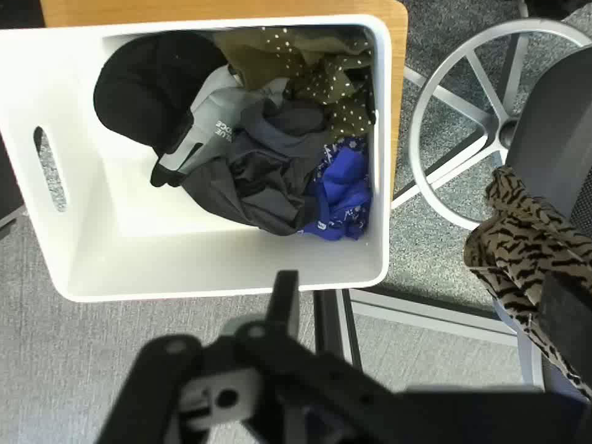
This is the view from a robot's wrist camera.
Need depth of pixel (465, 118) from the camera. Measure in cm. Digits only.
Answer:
127.7
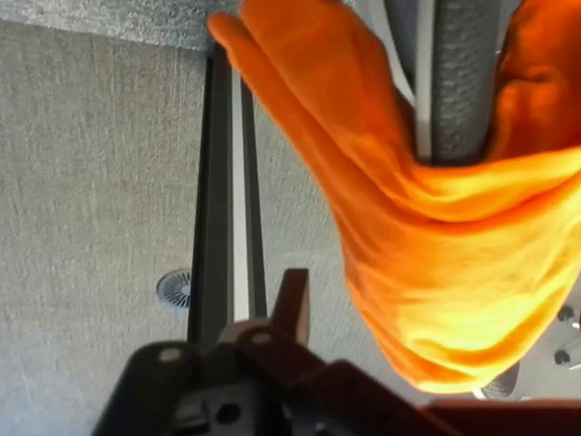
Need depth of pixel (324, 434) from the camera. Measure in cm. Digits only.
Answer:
9.0
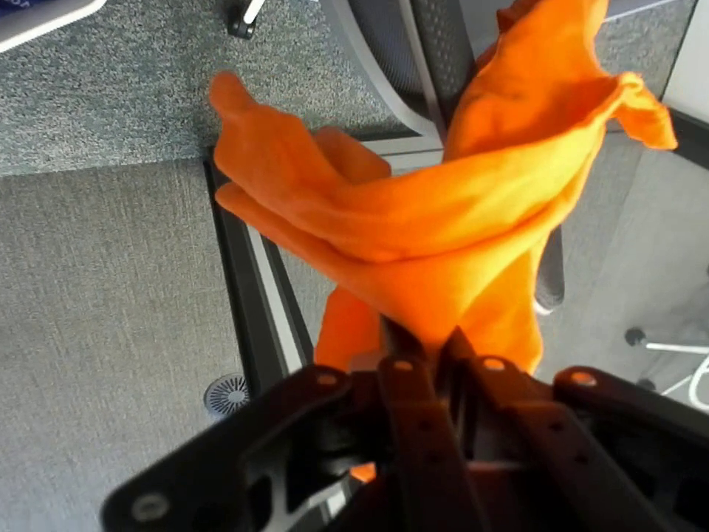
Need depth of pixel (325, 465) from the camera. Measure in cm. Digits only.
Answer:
12.1
